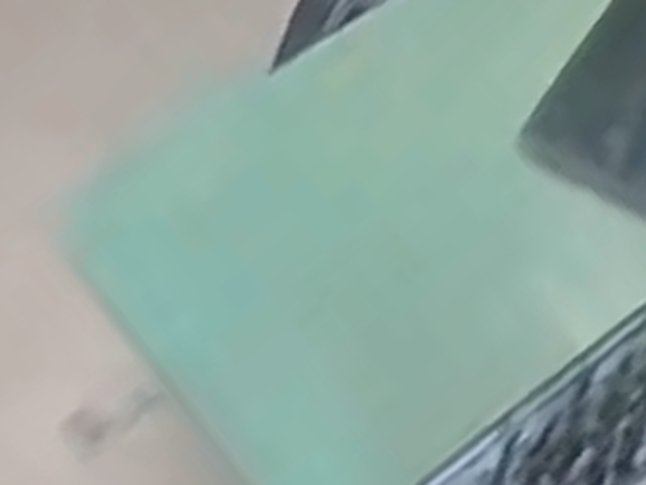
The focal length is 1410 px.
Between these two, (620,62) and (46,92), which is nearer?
(620,62)

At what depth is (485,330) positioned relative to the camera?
0.57 meters

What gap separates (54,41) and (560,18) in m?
0.95

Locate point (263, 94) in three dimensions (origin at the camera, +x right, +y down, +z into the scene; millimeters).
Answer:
(-25, -62, 591)

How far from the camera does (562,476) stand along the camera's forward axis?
41.8 centimetres

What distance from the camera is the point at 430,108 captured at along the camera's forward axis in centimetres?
58.6

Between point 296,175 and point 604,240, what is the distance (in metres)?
0.13

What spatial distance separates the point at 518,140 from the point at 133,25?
95.8 cm

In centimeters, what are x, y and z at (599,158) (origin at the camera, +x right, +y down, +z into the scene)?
(11.4, -3.5, 57.4)

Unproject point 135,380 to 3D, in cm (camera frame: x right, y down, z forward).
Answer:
(-15.9, 11.7, 121.3)

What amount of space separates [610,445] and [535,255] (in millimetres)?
162

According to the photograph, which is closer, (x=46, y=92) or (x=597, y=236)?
(x=597, y=236)

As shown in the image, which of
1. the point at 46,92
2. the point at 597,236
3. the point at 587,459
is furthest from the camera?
the point at 46,92

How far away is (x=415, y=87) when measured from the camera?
1.936 feet

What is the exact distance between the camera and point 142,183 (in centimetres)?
57.7

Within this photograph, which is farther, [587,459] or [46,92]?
[46,92]

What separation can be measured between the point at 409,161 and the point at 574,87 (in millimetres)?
79

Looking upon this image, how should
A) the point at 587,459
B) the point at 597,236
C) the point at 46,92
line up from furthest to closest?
the point at 46,92, the point at 597,236, the point at 587,459

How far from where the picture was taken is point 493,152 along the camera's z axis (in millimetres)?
580

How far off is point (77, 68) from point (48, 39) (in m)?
0.04

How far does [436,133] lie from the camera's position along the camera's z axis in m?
0.58

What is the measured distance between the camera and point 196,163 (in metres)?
0.58

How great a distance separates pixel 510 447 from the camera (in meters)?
0.42
